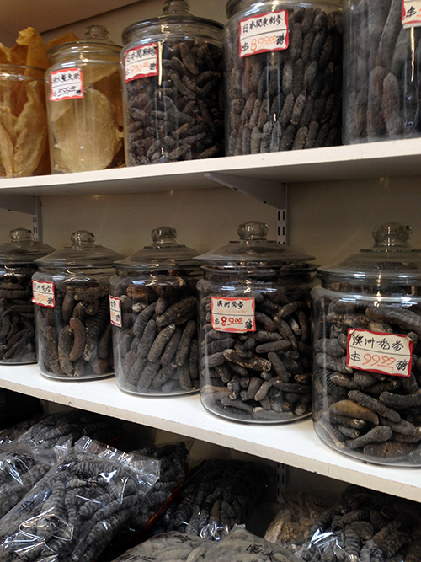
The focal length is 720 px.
Comparing how far the glass jar lid at <254, 251> and the red and white price tag at <379, 352> are from the camera, the nearer is the red and white price tag.
The point at <282, 299> sits 1.072 meters from the camera.
The depth of the glass jar at <255, 329> is 1.056 meters.
The distance between the lens and the point at <120, 4> is 1.461 meters.
When the point at <374, 371> and the point at <283, 277> are compared by distance to the camera, the closer is the point at <374, 371>.
